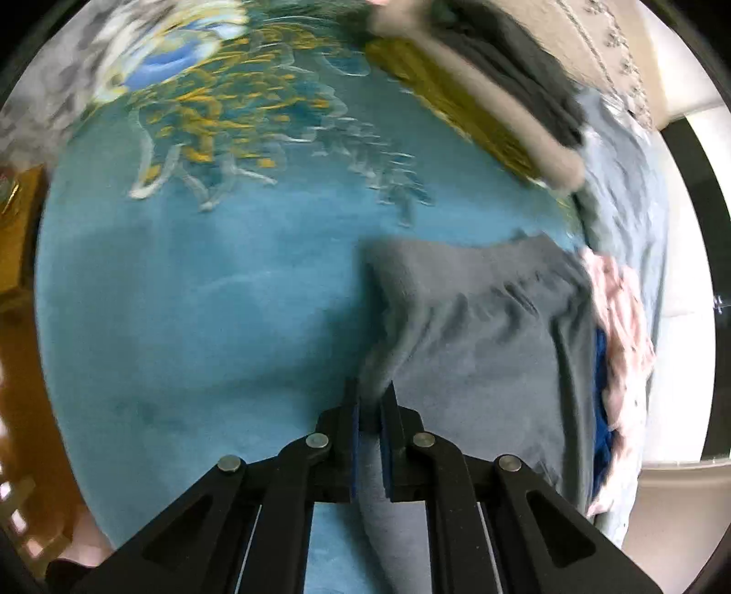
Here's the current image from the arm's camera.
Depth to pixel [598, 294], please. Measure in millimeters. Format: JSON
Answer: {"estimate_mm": 373}
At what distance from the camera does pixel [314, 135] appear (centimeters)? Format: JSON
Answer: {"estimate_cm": 16.2}
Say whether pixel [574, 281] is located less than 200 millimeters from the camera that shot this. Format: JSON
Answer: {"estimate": false}
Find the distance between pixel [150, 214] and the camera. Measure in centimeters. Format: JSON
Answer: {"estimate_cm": 10.7}
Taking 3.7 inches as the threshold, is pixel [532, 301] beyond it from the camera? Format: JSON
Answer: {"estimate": true}
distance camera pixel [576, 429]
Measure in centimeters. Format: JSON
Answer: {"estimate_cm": 25.9}
